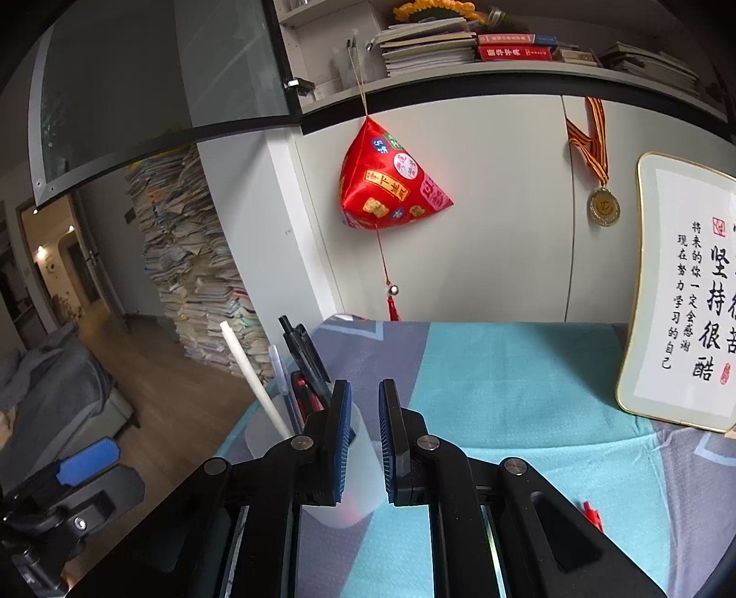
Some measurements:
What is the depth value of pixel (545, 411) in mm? 211
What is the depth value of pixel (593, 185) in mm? 354
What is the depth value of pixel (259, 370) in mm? 1119
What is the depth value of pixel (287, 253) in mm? 613
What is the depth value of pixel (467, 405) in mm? 246
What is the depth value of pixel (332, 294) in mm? 701
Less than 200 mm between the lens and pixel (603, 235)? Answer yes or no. no
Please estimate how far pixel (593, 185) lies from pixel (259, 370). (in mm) 1251
